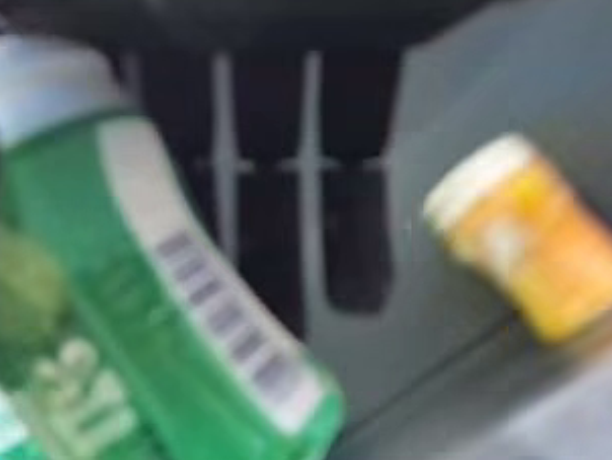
1. Which is the more faraway one, point (x=201, y=88) or point (x=73, y=250)?
point (x=201, y=88)
2. Are the camera and point (x=193, y=59) separated by more than 20cm?
no
3. In the actual world, point (x=201, y=88) is how far from point (x=193, y=59)?
0.6cm
4. What distance is there between point (x=3, y=116) and point (x=84, y=377)?
3.1cm
5. Point (x=3, y=116): more than 3.8cm from the lens or not?
yes
6. How far is point (x=27, y=31) to point (x=73, y=250)?
2.5cm
